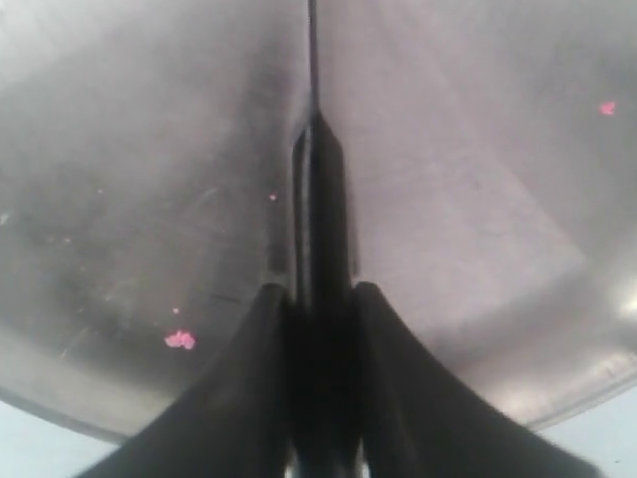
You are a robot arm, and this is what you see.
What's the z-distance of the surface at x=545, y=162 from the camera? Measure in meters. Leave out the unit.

0.127

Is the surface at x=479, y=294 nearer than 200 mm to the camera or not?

yes

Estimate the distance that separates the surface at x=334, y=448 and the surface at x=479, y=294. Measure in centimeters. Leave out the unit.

5.4

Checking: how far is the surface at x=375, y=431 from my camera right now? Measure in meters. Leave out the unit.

0.069

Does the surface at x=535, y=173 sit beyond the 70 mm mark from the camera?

yes

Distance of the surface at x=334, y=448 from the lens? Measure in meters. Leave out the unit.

0.109

